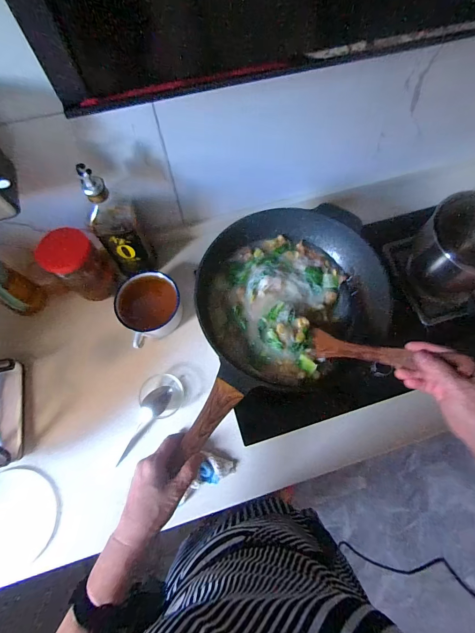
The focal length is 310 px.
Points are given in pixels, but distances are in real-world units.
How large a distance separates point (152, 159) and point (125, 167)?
0.051 metres

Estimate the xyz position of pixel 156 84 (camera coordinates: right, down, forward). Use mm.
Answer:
(-104, -300, 397)

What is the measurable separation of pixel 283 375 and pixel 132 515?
0.964ft

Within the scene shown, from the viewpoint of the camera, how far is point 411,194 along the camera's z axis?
2.896ft

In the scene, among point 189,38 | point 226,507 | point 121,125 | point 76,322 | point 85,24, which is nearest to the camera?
point 85,24

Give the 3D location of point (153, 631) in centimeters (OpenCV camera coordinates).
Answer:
(-7.6, 28.5, 28.1)

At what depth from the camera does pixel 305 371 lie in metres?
0.534

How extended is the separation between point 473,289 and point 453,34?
0.438 meters

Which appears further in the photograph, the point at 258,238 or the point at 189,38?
the point at 258,238

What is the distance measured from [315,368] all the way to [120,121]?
503 mm

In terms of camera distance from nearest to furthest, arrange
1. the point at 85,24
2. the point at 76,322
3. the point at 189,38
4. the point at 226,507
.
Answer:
the point at 85,24
the point at 189,38
the point at 226,507
the point at 76,322

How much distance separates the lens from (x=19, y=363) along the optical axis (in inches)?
25.64

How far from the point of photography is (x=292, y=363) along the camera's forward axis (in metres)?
0.541

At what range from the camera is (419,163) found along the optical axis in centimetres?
81.5

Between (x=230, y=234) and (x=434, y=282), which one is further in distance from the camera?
(x=434, y=282)

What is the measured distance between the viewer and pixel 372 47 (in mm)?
403

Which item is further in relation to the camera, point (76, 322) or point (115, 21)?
point (76, 322)

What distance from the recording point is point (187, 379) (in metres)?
0.681

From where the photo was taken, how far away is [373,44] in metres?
0.402

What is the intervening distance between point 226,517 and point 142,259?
0.542 meters

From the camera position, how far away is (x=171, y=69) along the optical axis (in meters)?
0.393

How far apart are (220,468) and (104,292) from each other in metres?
0.446

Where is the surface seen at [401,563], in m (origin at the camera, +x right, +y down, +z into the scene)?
(0.263, 0.396, 0.497)
